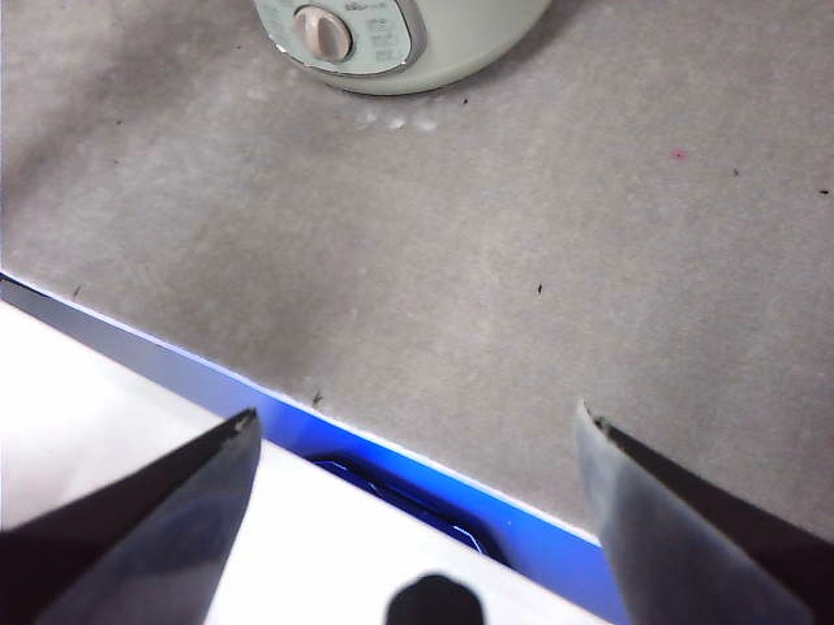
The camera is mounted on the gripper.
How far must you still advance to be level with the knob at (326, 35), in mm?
300 mm
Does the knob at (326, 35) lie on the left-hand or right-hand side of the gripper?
left
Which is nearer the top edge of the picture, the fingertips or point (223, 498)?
the fingertips
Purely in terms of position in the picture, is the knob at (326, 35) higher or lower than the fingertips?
higher
